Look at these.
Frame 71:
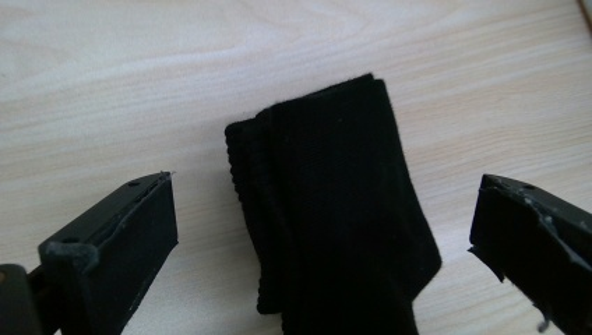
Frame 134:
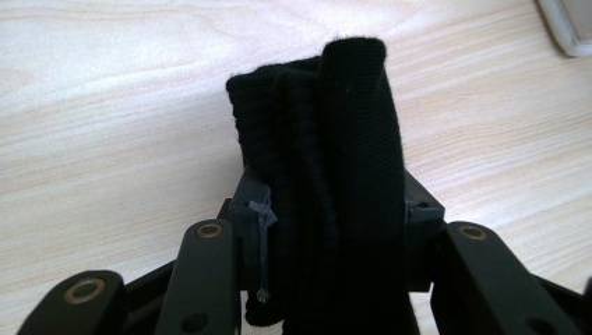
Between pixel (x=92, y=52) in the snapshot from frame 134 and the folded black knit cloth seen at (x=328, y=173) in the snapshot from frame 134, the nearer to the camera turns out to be the folded black knit cloth seen at (x=328, y=173) in the snapshot from frame 134.
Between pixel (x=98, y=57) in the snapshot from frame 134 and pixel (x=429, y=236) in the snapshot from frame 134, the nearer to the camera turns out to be pixel (x=429, y=236) in the snapshot from frame 134.
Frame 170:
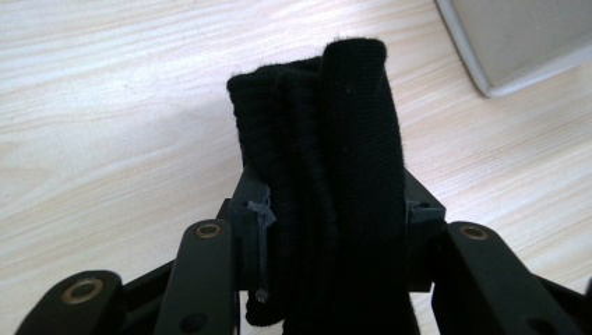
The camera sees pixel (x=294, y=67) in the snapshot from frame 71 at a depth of 5.8 inches.
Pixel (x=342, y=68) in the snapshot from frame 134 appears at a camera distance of 2.9 inches.
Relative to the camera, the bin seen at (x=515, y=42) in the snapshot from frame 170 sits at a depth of 7.1 inches.
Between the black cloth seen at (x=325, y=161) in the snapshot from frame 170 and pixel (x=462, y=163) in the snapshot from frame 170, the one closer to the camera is the black cloth seen at (x=325, y=161) in the snapshot from frame 170.
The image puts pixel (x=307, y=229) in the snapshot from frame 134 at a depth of 3.1 inches.
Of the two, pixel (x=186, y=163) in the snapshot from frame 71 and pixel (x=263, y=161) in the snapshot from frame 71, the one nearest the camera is pixel (x=263, y=161) in the snapshot from frame 71.
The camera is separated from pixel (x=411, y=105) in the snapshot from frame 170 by 8.4 inches.
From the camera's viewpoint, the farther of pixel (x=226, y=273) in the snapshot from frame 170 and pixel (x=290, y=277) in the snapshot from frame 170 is pixel (x=290, y=277) in the snapshot from frame 170.
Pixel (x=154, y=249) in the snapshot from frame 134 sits 5.3 inches from the camera.
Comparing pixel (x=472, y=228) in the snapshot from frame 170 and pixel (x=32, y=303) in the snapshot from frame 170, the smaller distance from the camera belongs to pixel (x=472, y=228) in the snapshot from frame 170.
